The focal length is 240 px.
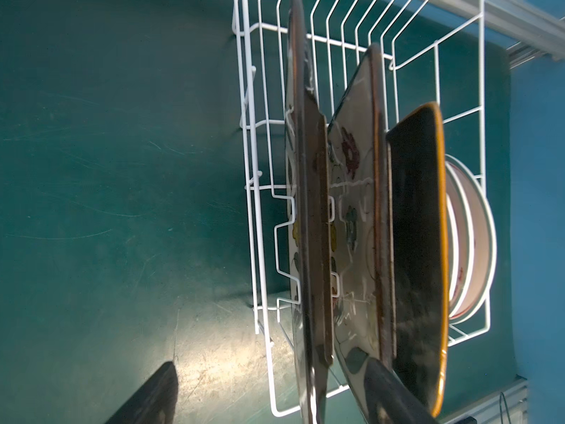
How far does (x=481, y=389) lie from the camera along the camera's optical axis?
1.722ft

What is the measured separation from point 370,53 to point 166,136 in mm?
231

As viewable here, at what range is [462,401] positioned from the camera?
1.622 feet

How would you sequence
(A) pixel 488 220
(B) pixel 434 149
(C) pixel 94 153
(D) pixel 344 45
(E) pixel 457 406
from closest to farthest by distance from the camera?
1. (B) pixel 434 149
2. (A) pixel 488 220
3. (C) pixel 94 153
4. (D) pixel 344 45
5. (E) pixel 457 406

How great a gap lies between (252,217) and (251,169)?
0.059m

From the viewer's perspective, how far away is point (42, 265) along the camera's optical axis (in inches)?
8.58

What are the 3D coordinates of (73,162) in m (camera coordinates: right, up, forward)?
(-0.214, 0.047, 0.234)

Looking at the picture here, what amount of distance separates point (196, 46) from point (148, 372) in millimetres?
363

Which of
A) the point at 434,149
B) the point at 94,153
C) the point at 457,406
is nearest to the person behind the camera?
the point at 434,149

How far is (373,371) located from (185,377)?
0.276 m

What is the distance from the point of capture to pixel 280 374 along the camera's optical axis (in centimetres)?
32.1

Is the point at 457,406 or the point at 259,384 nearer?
the point at 259,384

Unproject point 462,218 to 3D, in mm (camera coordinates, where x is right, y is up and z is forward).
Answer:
(150, -7, 209)

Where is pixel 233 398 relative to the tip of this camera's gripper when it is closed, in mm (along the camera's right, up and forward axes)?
(-60, -171, 203)

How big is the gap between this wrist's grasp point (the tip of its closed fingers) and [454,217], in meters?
0.200

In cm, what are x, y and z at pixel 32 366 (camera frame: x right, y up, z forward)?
(-25.2, -14.4, 20.9)

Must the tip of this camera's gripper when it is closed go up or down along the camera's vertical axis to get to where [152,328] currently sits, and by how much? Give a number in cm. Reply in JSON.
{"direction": "down", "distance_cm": 6.6}

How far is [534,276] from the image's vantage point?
57.0 centimetres

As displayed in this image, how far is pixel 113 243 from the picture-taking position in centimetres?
24.5

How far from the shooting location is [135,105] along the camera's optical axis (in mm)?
263

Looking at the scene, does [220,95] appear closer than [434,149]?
No

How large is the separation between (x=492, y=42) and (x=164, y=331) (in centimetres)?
80.7

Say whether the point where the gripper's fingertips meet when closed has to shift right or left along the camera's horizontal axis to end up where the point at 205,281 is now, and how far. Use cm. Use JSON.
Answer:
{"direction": "left", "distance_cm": 9.1}

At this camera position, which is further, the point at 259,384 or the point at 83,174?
the point at 259,384

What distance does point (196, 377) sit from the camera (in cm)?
27.3

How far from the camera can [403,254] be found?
0.561 feet

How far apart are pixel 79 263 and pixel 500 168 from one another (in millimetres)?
794
